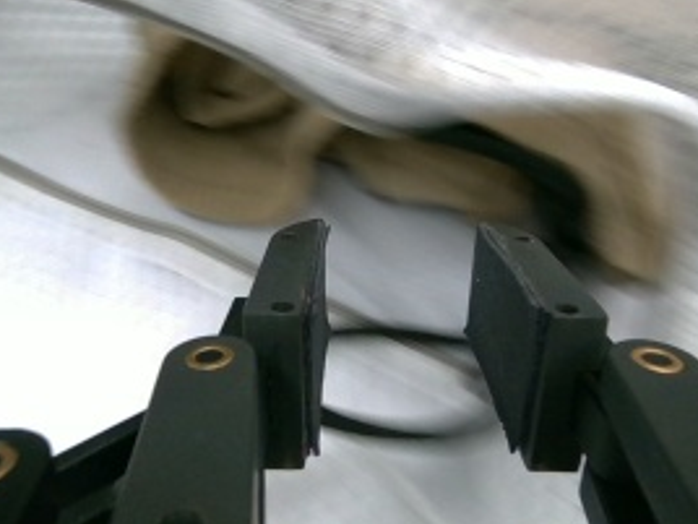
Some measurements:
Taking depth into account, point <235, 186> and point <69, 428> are 0.091 m apart.
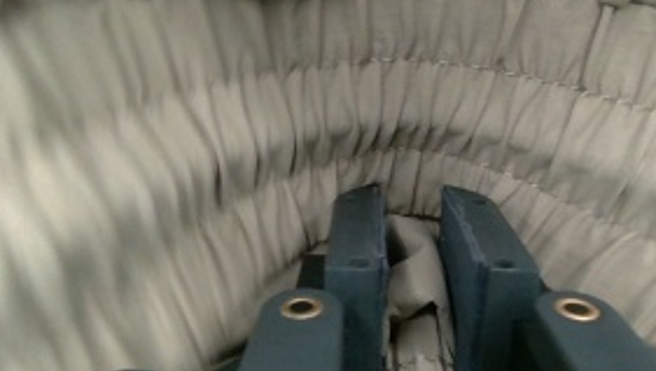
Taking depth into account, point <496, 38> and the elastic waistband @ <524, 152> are 0.026 m apart.
